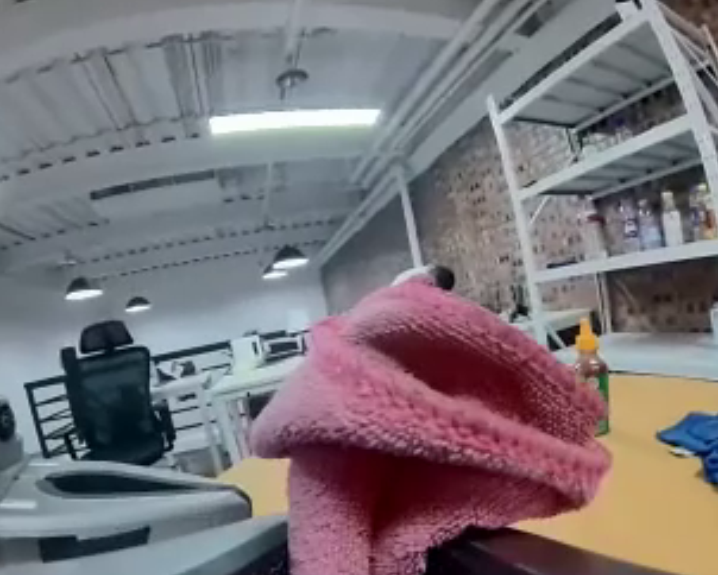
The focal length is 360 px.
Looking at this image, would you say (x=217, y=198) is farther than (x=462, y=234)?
Yes

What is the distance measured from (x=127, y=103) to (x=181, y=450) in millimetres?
3071

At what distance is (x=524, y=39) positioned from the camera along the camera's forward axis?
2142 mm

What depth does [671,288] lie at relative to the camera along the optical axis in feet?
5.011

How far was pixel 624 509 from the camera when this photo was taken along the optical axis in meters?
0.276

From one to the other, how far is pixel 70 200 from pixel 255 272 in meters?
2.756

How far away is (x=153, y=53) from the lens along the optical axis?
210.9 centimetres

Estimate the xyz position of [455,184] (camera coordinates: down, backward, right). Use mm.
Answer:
(-979, -3285, 892)

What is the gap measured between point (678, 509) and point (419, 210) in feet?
12.809

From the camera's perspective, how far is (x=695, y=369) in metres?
0.975

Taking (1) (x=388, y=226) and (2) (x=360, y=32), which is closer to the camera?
(2) (x=360, y=32)

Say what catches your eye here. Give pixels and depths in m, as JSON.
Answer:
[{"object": "pink cloth", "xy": [417, 426], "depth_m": 0.069}]

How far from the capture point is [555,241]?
2.283 m

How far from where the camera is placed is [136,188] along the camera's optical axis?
3392 millimetres

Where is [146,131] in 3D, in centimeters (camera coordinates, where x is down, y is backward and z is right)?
(-148.6, -298.2, -195.0)

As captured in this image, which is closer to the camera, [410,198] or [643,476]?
[643,476]

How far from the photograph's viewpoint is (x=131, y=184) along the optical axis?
338.6 centimetres

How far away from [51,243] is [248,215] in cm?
295.2
